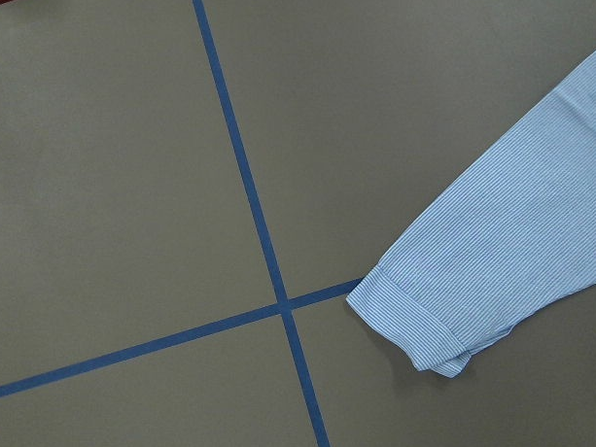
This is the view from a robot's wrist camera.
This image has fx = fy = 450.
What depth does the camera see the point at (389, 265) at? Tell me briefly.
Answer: About 0.413 m.
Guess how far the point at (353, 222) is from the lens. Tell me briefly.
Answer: I'd estimate 0.428 m.
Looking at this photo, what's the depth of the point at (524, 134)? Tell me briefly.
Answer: 0.435 m from the camera.
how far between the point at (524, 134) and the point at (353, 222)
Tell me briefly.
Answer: Just about 0.185 m.
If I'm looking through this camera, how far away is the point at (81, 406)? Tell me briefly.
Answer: Its depth is about 0.409 m.
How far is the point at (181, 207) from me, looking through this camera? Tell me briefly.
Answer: It's 0.438 m away.
